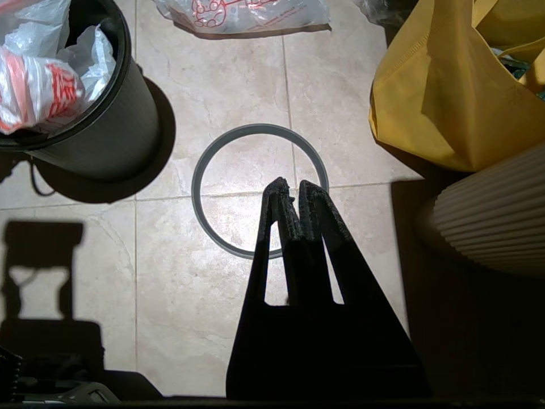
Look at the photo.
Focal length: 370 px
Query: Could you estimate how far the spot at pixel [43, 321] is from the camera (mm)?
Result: Roughly 640 millimetres
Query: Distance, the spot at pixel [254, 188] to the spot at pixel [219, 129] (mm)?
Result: Roughly 137 millimetres
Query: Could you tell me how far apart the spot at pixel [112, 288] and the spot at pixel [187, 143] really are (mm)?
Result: Roughly 301 millimetres
